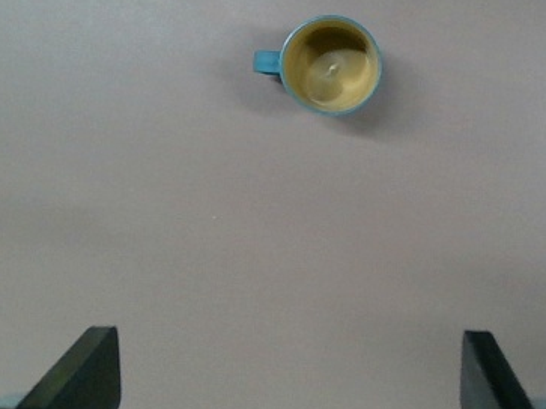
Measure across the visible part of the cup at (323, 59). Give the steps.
Actual size ≈ 9.2 cm
Opposite edges: (290, 35), (371, 95)
Size in pixels = √((371 − 290)² + (95 − 35)²) = 101 px
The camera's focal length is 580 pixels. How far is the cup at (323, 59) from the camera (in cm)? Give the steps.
Depth = focal length × actual size / size in pixels = 580 × 9.2 / 101 = 52.8 cm
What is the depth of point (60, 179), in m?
0.582
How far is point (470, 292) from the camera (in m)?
0.581
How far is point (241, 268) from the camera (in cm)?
58.4
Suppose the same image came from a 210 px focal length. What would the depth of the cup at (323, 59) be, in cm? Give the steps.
Depth = focal length × actual size / size in pixels = 210 × 9.2 / 101 = 19.1 cm
